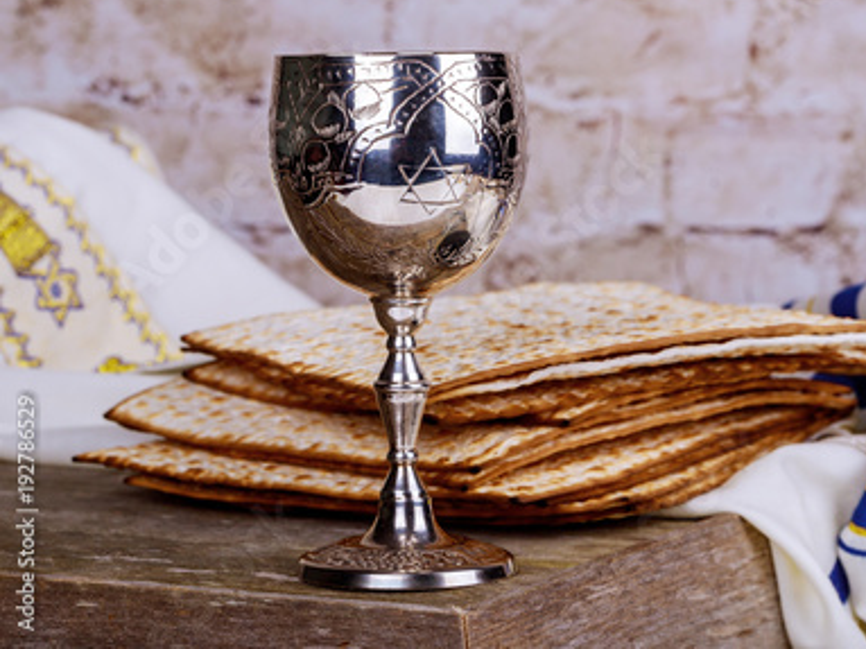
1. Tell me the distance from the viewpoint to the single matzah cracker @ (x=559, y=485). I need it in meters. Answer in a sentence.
The camera is 0.683 m from the single matzah cracker @ (x=559, y=485).
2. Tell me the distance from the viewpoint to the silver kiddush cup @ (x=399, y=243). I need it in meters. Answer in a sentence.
The camera is 0.629 m from the silver kiddush cup @ (x=399, y=243).
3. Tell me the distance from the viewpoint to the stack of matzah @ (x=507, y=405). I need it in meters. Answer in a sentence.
The camera is 0.695 m from the stack of matzah @ (x=507, y=405).
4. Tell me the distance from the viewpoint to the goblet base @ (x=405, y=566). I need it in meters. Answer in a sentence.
The camera is 0.624 m from the goblet base @ (x=405, y=566).
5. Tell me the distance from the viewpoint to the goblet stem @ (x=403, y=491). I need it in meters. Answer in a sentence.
The camera is 0.648 m from the goblet stem @ (x=403, y=491).
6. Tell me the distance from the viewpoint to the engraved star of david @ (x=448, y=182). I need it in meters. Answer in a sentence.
The camera is 0.625 m from the engraved star of david @ (x=448, y=182).
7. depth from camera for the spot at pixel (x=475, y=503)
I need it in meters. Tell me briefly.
About 0.697 m.
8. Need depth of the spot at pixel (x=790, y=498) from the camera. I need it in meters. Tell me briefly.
0.731 m or so.
